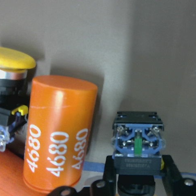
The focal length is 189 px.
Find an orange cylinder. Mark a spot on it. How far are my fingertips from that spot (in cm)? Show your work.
Where the fingertips would meet: at (138, 166), depth ≈ 16.0 cm
Orange cylinder: at (59, 135), depth ≈ 12.9 cm
Forward = object depth - fingertip depth = 12.9 - 16.0 = -3.1 cm
Right of the fingertips ≈ -5.6 cm
Down from the fingertips ≈ -3.2 cm
Distance = sqrt(forward^2 + right^2 + down^2) = sqrt((-3.1)^2 + (-5.6)^2 + (-3.2)^2) = 7.2 cm
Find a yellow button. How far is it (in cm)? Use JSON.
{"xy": [8, 65], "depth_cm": 13.1}
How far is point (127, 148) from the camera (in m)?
0.137
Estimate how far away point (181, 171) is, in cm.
18.4
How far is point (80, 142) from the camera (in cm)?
14.0
